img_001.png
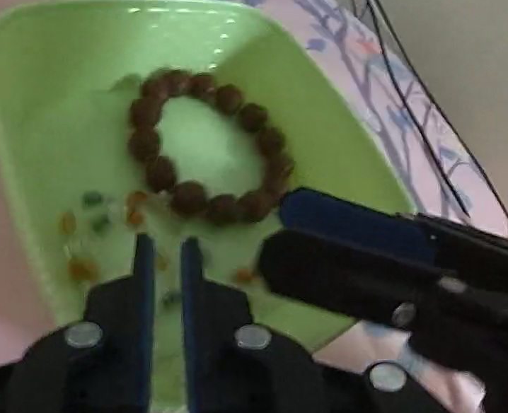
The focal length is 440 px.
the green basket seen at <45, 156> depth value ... 173 mm.
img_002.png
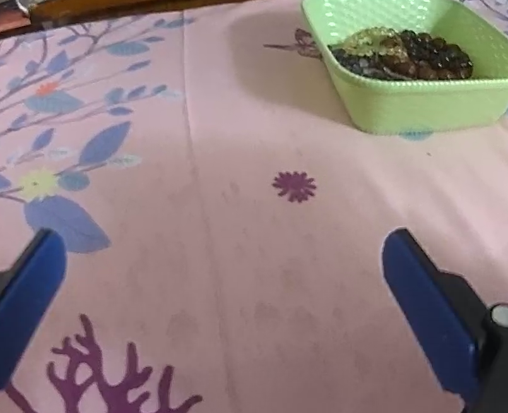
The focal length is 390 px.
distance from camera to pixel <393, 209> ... 221 mm.
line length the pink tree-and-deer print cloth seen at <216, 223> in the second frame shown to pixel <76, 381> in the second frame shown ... 115 mm.
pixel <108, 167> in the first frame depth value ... 188 mm.
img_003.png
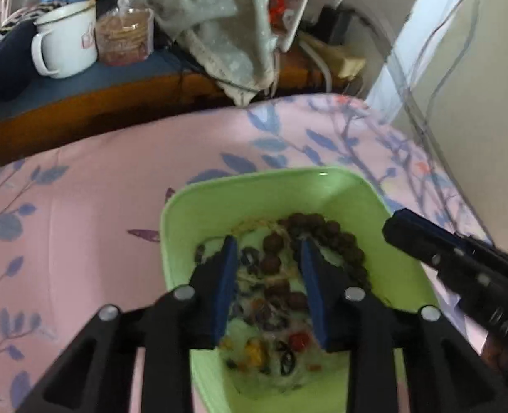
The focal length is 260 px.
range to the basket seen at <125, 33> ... 229 mm.
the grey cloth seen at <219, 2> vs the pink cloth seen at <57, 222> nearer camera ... The pink cloth.
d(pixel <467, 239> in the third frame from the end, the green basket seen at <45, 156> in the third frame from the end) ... 175 mm.
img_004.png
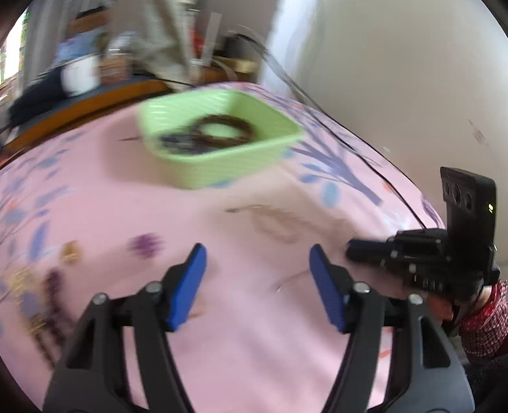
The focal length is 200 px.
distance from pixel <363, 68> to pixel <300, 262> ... 518 mm.
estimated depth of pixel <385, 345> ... 119 mm.
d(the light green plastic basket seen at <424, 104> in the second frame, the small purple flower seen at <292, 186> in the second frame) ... 102 mm.
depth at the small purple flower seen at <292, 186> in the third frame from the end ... 236 mm.
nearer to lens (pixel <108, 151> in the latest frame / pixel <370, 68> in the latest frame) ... Pixel <108, 151> in the latest frame.
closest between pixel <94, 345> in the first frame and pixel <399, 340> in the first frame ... Pixel <94, 345> in the first frame.
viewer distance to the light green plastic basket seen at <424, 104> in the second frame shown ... 230 mm.
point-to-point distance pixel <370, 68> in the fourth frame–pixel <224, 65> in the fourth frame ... 388 mm.
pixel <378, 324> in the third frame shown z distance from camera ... 62 mm.
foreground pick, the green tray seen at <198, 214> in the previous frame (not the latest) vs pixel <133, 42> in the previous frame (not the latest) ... The green tray seen at <198, 214> in the previous frame (not the latest).
